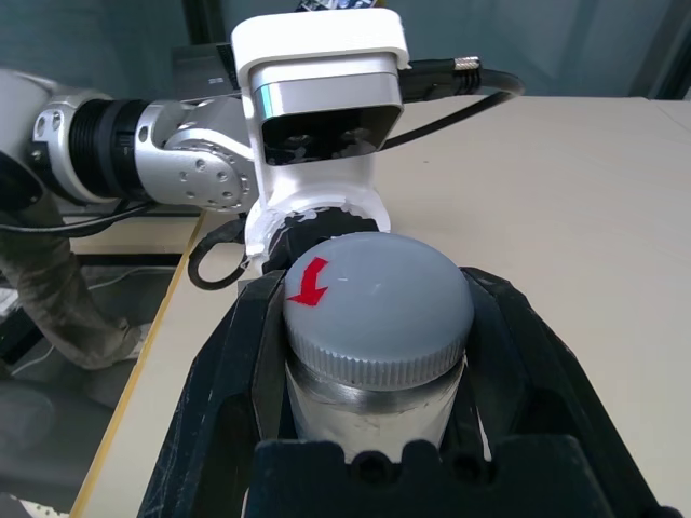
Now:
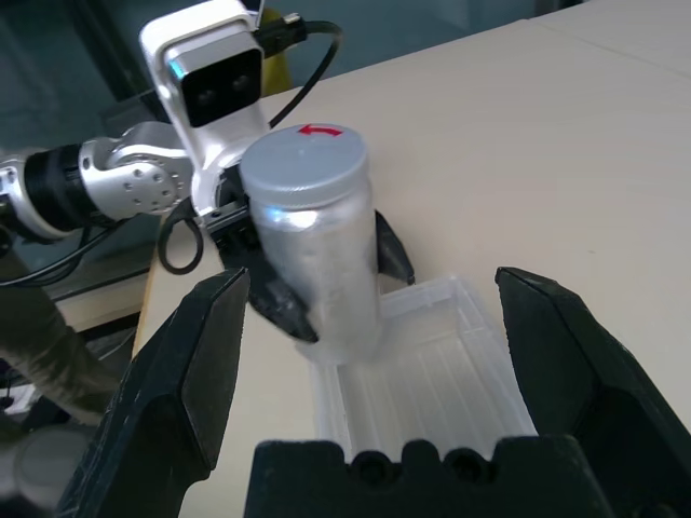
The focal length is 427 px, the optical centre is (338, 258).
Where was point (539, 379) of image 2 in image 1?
on the gripper
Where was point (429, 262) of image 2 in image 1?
hidden
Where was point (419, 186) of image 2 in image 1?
[497, 260]
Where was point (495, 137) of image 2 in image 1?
[591, 230]
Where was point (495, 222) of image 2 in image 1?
[578, 341]
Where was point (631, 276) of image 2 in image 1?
out of view
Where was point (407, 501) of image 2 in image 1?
on the gripper
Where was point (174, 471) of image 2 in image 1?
on the gripper
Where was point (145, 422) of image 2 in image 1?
on the gripper
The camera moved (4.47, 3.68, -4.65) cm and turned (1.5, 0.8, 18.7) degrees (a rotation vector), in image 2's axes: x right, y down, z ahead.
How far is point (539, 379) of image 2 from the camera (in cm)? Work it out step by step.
Same point in image 1: it moves with the camera, so can't triangulate
Depth by eye ≈ 9.7 cm
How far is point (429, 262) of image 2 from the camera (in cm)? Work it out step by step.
Same point in image 1: hidden, so can't triangulate
Depth by eye ≈ 30.8 cm
